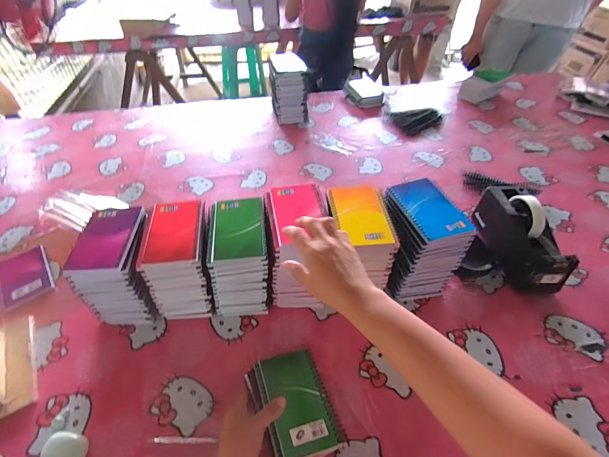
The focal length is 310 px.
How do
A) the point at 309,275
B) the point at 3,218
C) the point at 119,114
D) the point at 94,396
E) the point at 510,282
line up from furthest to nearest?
the point at 119,114 > the point at 3,218 > the point at 510,282 > the point at 94,396 > the point at 309,275

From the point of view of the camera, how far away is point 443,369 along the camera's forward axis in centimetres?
31.2

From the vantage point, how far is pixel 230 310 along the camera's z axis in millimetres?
551

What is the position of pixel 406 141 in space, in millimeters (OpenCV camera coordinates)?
(301, -261, 964)

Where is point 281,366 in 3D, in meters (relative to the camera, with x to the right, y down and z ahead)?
(-0.038, 0.209, 0.480)

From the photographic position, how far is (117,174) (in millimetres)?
819

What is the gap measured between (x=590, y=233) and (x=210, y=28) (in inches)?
95.33

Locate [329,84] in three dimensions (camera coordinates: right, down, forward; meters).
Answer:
(0.138, -0.840, 1.825)

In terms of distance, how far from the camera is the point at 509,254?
0.625m

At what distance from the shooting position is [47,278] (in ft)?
1.899

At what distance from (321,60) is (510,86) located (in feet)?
3.090

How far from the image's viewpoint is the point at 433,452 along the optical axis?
44.5cm

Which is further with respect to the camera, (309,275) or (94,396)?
(94,396)

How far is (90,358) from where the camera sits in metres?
0.492

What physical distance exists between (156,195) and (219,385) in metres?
0.490

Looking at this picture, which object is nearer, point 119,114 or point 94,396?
point 94,396

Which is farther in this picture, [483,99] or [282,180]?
[483,99]

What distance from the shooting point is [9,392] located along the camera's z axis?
446mm

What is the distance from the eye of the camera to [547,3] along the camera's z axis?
5.200 feet

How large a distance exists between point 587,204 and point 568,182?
0.083 metres

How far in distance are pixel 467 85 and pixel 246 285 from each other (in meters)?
1.095

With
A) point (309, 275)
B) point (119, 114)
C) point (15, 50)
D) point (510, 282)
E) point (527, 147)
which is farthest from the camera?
point (15, 50)

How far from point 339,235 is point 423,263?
0.644 ft
